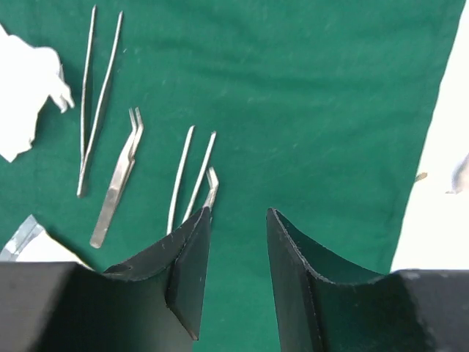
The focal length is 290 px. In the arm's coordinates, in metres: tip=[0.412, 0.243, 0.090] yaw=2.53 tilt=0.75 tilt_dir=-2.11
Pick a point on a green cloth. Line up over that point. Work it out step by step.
Green cloth: pixel (316, 91)
Where the gripper would land: (245, 192)
Offset right in the picture ≈ 0.051 m
Offset up in the picture ≈ 0.074 m
Picture right, in the arm's axes = (cos(yaw), sin(yaw)) = (cos(2.53), sin(2.53)) = (-0.819, 0.574)
Picture up, in the arm's axes = (-sin(yaw), cos(yaw)) = (-0.574, -0.819)
Move = offset right * picture right + offset up * picture up = 0.051 * (-0.819, 0.574) + 0.074 * (-0.574, -0.819) = (-0.084, -0.031) m
Target = tip + move = (0.412, 0.243) + (-0.084, -0.031) = (0.328, 0.212) m
Distance to move = sqrt((-0.084)^2 + (-0.031)^2) = 0.090 m
Already lined up (within 0.02 m)? 0.090 >= 0.02, so no
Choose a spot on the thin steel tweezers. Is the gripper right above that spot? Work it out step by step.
Thin steel tweezers: pixel (126, 160)
Where the gripper would land: (245, 192)
Offset right in the picture ≈ -0.089 m
Offset up in the picture ≈ 0.023 m
Picture right, in the arm's axes = (cos(yaw), sin(yaw)) = (cos(2.53), sin(2.53)) = (-0.819, 0.574)
Picture up, in the arm's axes = (-sin(yaw), cos(yaw)) = (-0.574, -0.819)
Move = offset right * picture right + offset up * picture up = -0.089 * (-0.819, 0.574) + 0.023 * (-0.574, -0.819) = (0.060, -0.070) m
Target = tip + move = (0.412, 0.243) + (0.060, -0.070) = (0.472, 0.173) m
Distance to move = sqrt(0.060^2 + (-0.070)^2) = 0.092 m
Lined up (within 0.02 m)? 0.092 >= 0.02, so no
